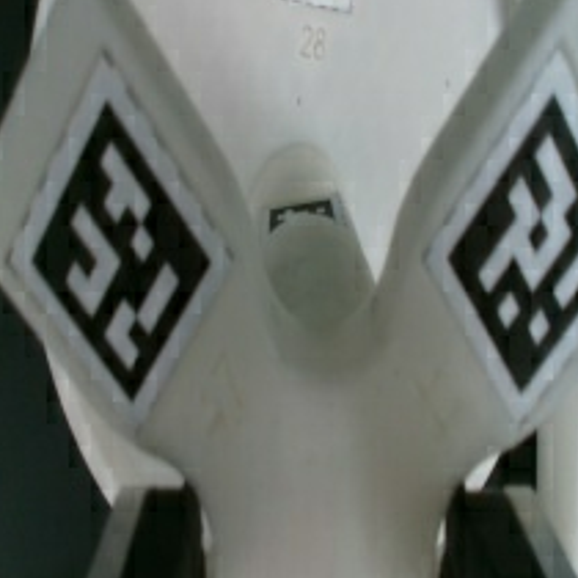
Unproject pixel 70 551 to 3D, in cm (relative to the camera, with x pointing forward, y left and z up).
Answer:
(20.8, 10.4, -7.0)

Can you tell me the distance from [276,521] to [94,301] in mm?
34

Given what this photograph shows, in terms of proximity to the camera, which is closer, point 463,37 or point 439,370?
point 439,370

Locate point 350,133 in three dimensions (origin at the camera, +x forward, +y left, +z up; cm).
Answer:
(17.0, -2.4, 3.4)

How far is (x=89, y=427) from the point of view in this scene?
7.08 inches

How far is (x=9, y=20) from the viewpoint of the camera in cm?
16.1

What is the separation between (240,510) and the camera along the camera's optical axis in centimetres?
7.1

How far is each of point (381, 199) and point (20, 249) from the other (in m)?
0.14

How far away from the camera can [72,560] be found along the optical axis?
0.21 meters

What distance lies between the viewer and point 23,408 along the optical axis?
0.19 metres

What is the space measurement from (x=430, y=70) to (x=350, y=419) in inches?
4.82

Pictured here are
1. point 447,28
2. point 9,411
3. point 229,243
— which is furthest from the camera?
point 9,411

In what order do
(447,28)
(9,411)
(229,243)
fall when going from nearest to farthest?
(229,243)
(447,28)
(9,411)

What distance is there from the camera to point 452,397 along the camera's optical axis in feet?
0.22

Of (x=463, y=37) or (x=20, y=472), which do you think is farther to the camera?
(x=20, y=472)

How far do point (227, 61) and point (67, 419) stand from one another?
0.373ft

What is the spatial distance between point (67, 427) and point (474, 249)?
186mm

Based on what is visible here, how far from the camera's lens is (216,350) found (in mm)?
65

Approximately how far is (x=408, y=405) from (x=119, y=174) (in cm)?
4.6

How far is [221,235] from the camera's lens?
61 mm

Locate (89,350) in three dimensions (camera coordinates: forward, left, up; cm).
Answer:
(6.4, 2.9, -0.5)

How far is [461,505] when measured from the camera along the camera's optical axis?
0.07 meters
